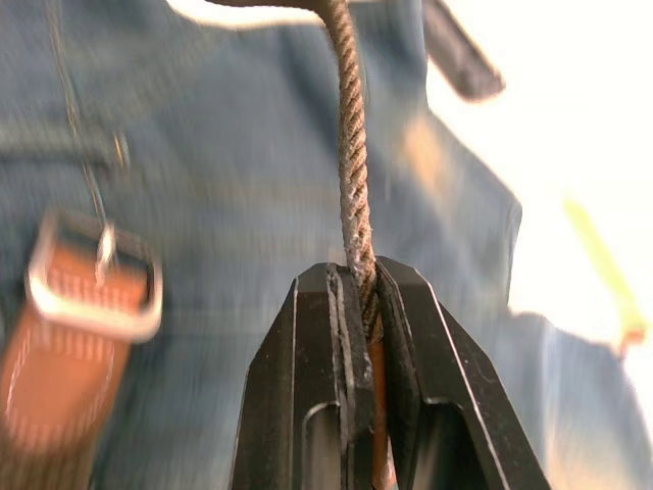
From the lens, the buckle at <93, 277> is about 12.7 cm away.
Of the surface at <28, 166> and the surface at <623, 389>, the one with the larger depth is the surface at <623, 389>.
The surface at <366, 290> and the buckle at <93, 277> are 9.3 cm apart.
